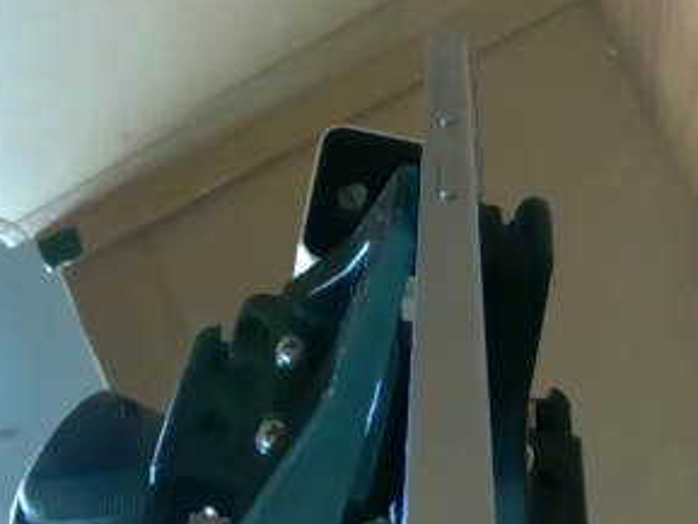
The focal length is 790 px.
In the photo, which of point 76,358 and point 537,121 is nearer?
point 537,121

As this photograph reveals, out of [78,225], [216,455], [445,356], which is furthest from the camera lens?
[78,225]

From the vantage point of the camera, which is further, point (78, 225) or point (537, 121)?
point (78, 225)

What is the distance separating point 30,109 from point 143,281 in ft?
0.841

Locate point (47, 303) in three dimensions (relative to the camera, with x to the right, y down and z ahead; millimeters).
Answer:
(-1137, 158, 3128)

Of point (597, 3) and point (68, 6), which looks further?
point (597, 3)

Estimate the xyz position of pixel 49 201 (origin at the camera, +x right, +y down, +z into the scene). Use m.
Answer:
(-0.388, -0.079, 1.078)

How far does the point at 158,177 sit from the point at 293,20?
0.280 meters

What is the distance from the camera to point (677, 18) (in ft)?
1.817

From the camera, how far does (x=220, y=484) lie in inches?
7.20

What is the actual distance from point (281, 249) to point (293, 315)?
79.4cm

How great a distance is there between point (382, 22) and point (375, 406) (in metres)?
0.865

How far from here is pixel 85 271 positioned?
3.511 feet

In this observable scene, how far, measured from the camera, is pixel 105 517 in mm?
243

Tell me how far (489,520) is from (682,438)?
765mm

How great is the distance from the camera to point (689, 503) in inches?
28.96

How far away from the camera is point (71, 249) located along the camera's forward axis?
3.535ft

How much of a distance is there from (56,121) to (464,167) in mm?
883

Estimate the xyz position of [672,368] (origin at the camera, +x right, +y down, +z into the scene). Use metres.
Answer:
(0.330, 0.108, 0.763)

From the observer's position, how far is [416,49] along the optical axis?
923 mm

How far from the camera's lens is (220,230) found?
100.2 centimetres

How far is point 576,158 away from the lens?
832 mm

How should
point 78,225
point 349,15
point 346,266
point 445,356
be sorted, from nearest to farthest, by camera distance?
point 445,356, point 346,266, point 349,15, point 78,225
